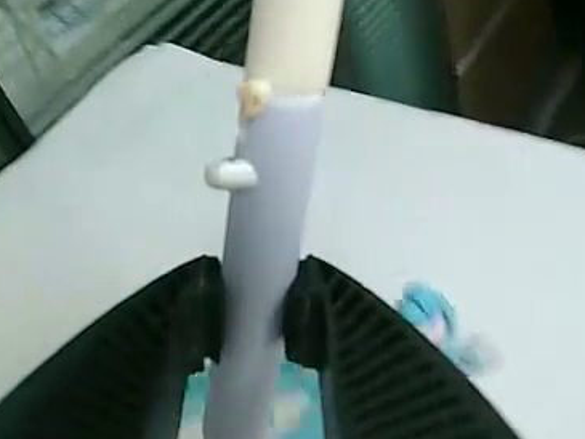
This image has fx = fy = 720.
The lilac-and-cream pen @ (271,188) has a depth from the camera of 12.8 cm.
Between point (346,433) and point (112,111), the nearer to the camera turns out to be point (346,433).
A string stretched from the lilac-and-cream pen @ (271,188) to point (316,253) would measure 41.6 cm.
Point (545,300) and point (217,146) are 32.2 cm apart.
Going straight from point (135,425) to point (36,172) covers 65.2 cm.
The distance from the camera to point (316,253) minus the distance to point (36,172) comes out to -15.9 cm.
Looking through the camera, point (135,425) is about 9.5 cm away.
